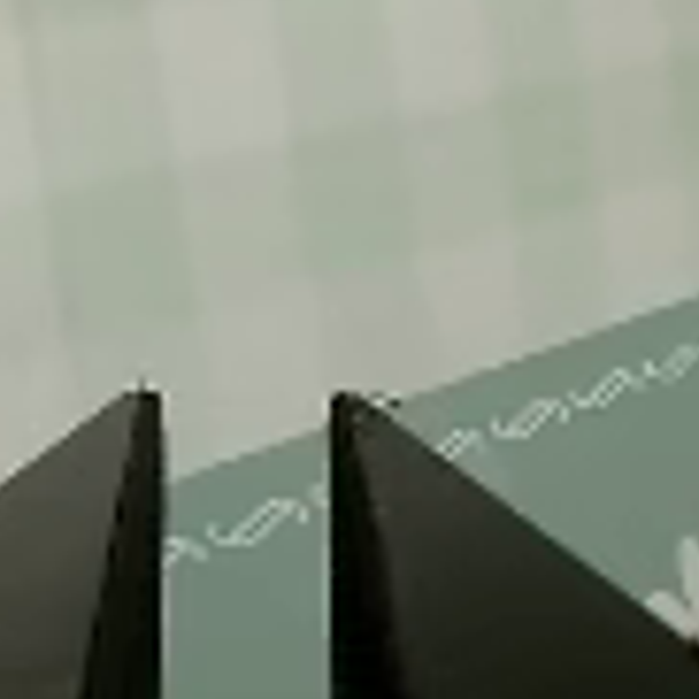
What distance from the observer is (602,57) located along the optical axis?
556mm

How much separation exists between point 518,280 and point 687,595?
4.98 inches

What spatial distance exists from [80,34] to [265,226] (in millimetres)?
73

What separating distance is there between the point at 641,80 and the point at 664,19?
0.022m

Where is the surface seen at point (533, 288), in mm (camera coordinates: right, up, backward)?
(54, 18, -542)

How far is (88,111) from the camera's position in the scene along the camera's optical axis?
1.438ft

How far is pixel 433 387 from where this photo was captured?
51.8cm

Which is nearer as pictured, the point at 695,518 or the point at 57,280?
the point at 57,280

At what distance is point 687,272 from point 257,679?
0.656ft

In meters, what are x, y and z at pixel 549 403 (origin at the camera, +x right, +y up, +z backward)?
(0.058, -0.016, -0.549)

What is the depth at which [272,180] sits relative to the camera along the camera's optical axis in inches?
18.78

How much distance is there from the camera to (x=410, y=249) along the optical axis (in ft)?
1.673

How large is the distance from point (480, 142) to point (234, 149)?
88mm

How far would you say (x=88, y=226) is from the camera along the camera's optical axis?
1.446 feet

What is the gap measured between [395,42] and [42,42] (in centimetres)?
11.2

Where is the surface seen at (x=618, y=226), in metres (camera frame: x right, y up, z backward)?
(0.082, 0.038, -0.565)

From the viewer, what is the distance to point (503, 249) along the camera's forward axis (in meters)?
0.533

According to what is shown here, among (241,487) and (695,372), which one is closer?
(241,487)

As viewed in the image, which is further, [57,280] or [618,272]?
[618,272]

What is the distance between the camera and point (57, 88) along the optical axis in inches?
17.02

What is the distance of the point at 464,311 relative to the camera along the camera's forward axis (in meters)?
0.524
